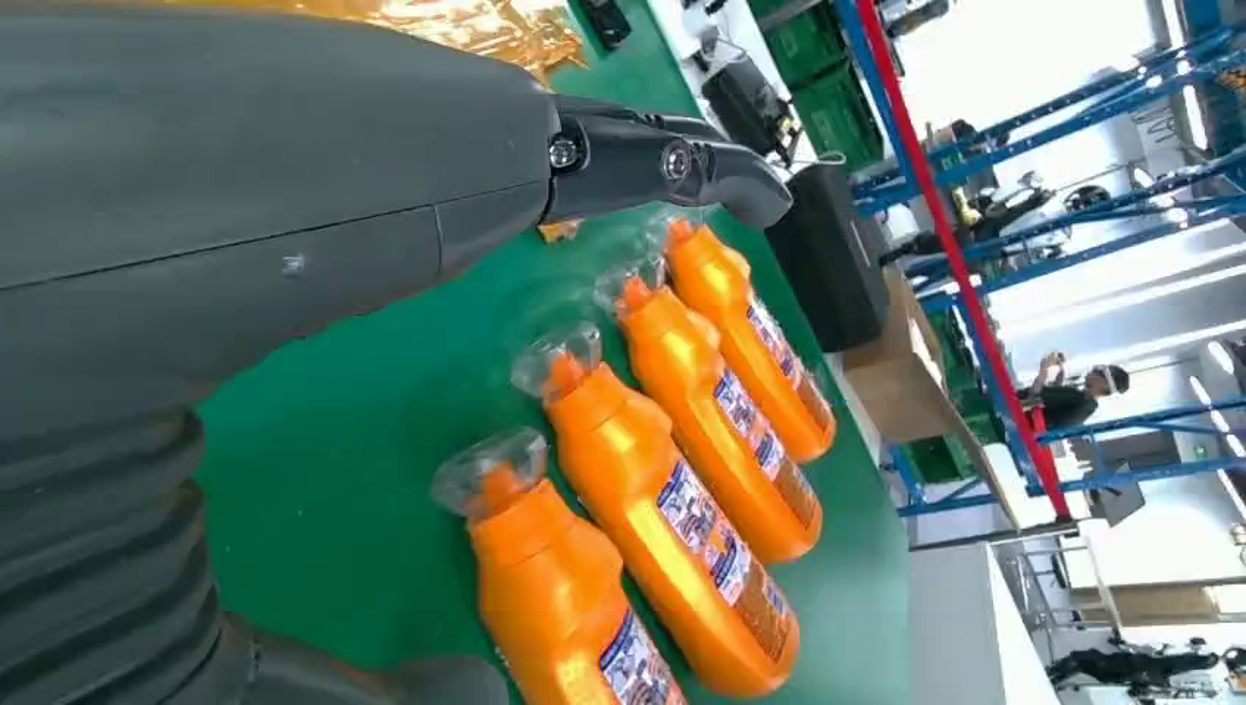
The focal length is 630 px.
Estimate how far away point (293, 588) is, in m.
0.266
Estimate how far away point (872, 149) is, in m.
2.010
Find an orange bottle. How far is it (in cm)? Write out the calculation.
Pixel: (707, 265)
Opposite edges: (672, 220), (830, 445)
Apparent size = √((830 - 672)² + (445 - 220)²) = 275 px
True size ≈ 26.0 cm
Distance = focal length × true size / apparent size = 630 × 26.0 / 275 = 59.6 cm
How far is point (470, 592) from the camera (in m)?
0.335
